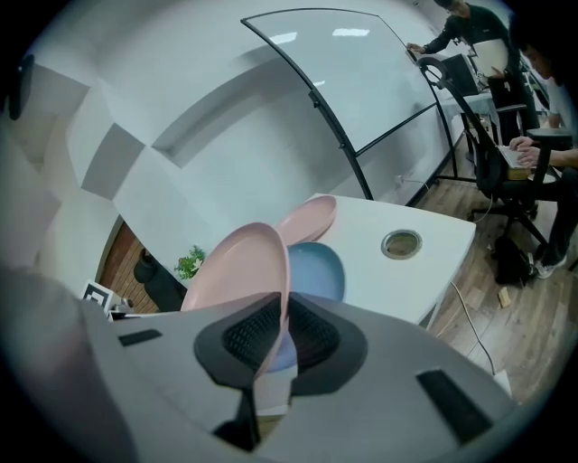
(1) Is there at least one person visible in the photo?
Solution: Yes, there is at least one person visible in the photo.
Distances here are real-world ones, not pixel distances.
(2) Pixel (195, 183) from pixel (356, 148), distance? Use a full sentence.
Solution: distance from pixel (195, 183) to pixel (356, 148) is roughly 33.9 in
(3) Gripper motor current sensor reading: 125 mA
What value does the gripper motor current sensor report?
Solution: 125 mA
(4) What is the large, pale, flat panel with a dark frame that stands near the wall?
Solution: It is a whiteboard.
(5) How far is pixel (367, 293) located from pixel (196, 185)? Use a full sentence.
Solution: The 3D distance between pixel (367, 293) and pixel (196, 185) comes to 35.6 in.
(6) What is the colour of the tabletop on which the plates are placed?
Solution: The tabletop is white.
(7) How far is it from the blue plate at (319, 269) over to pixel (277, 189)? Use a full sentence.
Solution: The direct distance between the blue plate at (319, 269) and pixel (277, 189) works out to 25.6 in.
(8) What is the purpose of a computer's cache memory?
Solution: Cache memory stores frequently used data so that the processor can access it more quickly.
